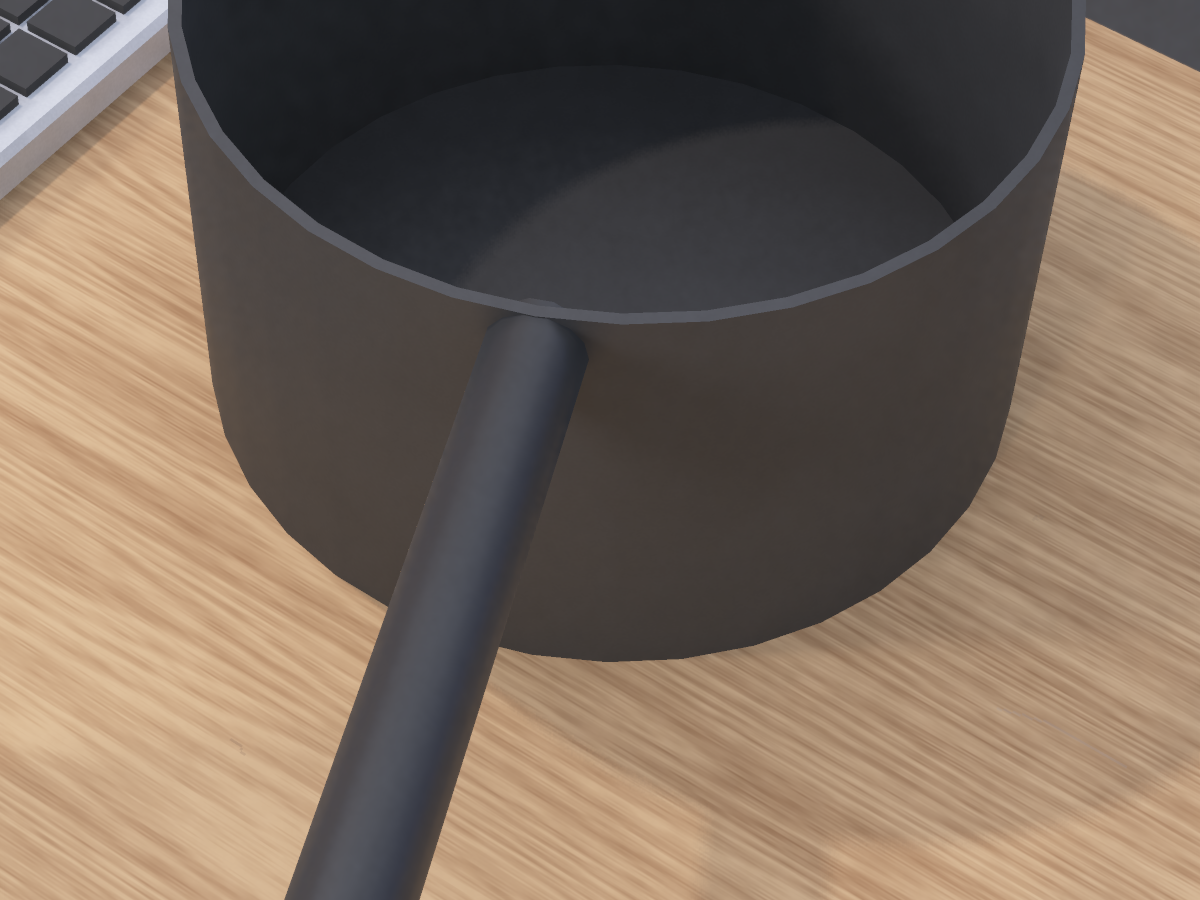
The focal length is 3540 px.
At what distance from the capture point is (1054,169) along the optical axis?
76.2 centimetres

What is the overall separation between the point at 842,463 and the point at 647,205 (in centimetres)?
14.5

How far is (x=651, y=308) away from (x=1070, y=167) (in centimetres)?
12.1

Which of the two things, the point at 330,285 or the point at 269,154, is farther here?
the point at 269,154

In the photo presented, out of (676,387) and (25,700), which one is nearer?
(676,387)

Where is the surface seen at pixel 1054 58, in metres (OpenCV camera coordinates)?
(0.102, -0.087, 0.792)

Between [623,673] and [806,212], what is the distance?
149 millimetres

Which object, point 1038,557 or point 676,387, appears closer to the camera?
point 676,387

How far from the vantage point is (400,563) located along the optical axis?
2.587ft

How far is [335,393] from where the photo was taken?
757mm

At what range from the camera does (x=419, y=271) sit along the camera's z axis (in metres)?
0.87

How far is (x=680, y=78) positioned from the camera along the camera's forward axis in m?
0.92

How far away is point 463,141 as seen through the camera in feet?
2.94

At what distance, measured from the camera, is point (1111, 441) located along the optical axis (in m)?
0.84

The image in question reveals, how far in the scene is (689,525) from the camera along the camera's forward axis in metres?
0.76

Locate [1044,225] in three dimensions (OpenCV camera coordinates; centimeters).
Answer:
(9.7, -4.9, 77.7)

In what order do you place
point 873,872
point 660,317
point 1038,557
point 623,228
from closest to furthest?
1. point 660,317
2. point 873,872
3. point 1038,557
4. point 623,228

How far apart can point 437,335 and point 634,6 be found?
0.21 metres

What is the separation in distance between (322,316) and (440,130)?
0.557 feet

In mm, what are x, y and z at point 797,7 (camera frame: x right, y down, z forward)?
(49, -111, 887)

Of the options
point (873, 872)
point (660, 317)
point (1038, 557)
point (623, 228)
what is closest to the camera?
point (660, 317)

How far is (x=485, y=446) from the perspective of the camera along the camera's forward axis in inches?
26.56

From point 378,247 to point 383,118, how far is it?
4.6cm
